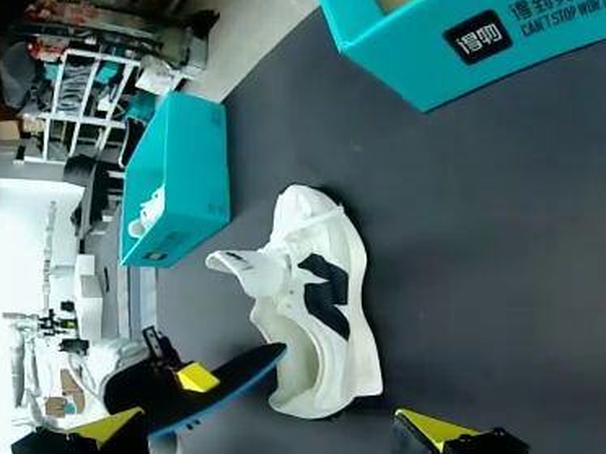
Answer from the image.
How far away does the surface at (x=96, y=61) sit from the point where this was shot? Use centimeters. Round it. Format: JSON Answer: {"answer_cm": 270}
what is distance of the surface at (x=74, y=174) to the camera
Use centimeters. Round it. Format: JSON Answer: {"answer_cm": 398}
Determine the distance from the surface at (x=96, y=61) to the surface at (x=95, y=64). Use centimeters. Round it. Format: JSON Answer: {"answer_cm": 5}
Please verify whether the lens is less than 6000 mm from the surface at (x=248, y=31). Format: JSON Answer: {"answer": true}
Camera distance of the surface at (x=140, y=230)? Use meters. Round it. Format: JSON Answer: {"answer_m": 0.80}
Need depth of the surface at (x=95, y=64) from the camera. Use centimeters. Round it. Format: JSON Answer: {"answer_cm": 273}
